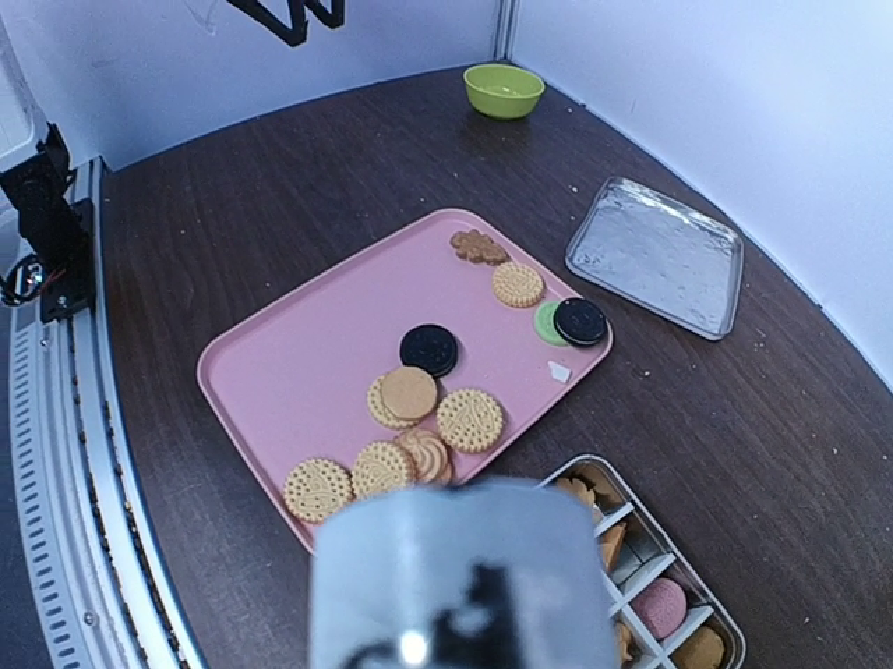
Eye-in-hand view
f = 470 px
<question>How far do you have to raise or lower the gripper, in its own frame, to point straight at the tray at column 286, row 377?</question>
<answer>It's 0.092 meters down in the gripper's frame.</answer>
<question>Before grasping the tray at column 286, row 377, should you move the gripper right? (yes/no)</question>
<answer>No</answer>
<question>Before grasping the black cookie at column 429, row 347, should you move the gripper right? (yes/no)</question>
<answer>No</answer>
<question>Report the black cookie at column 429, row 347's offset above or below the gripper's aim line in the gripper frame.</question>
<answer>It's 0.075 meters down.</answer>
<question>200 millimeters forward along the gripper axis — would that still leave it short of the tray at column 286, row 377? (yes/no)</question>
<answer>Yes</answer>
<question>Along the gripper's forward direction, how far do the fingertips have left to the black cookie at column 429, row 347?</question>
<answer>0.275 meters or so.</answer>
